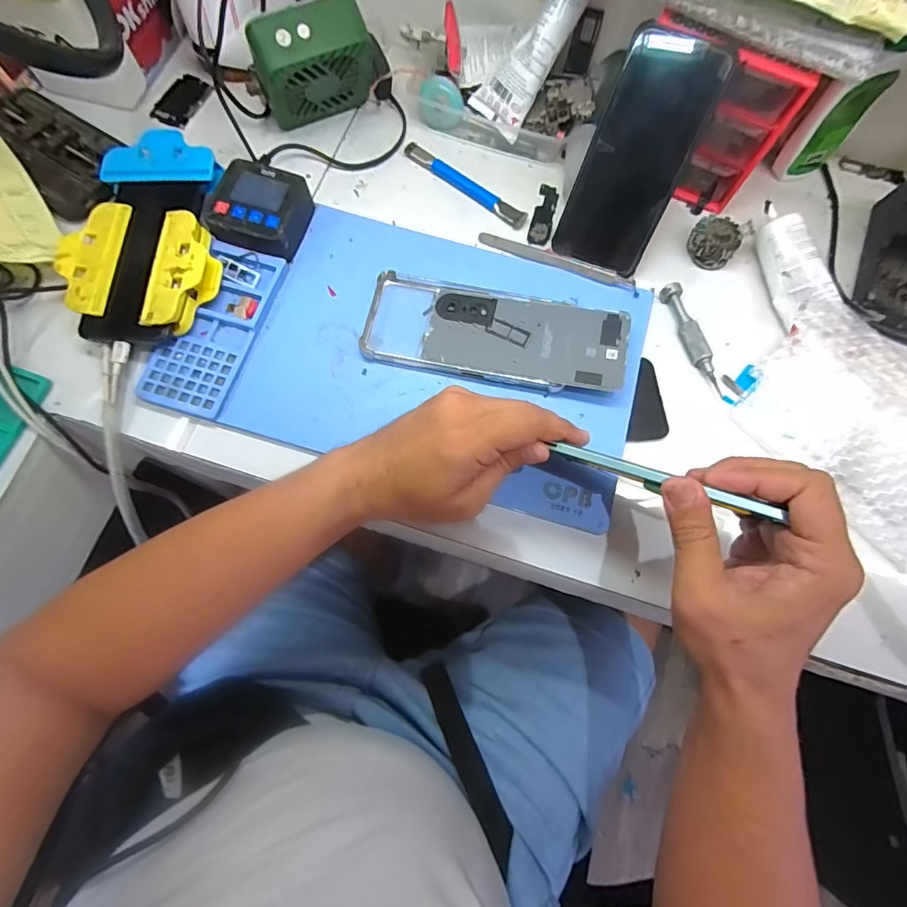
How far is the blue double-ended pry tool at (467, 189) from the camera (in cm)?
44.6
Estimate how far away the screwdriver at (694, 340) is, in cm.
40.0
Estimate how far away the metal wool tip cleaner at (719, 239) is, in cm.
42.2
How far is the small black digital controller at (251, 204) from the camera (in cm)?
40.4
